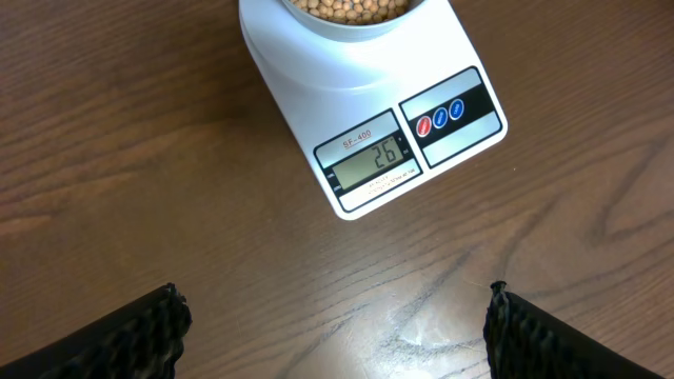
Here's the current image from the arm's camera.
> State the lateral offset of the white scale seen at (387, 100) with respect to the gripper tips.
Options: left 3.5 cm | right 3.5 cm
right 3.5 cm
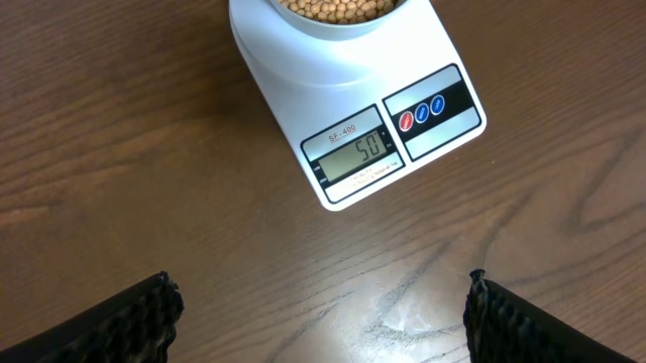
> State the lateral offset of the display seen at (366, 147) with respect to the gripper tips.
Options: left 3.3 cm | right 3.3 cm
right 3.3 cm
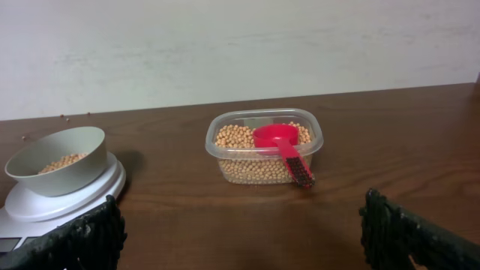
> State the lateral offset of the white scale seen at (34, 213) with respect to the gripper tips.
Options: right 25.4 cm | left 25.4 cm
left 25.4 cm
